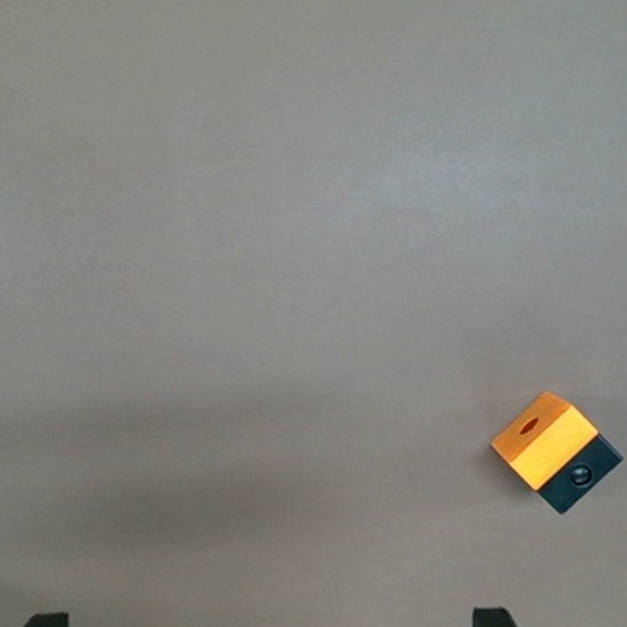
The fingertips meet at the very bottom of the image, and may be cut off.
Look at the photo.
**Question:** How far forward is the orange block, measured from the fingertips along where the gripper points (inches)?
**Answer:** 15.6

**Question:** If I wanted my jaws lined up with the orange block, how far would I slide sideways (inches)? Positive means right.
**Answer:** 8.2

